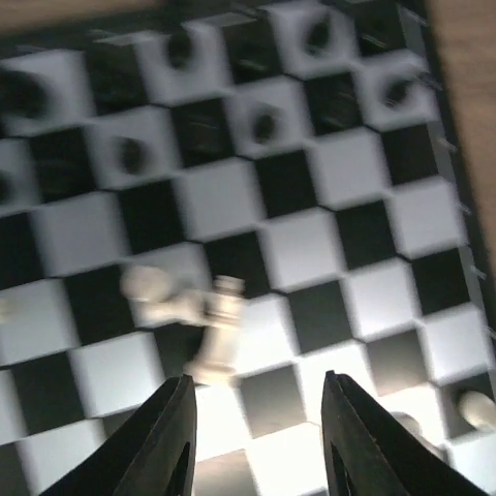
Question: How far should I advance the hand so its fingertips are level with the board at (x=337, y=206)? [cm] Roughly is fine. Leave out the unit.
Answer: 11

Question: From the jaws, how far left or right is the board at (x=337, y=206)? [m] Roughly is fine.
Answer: right 0.04

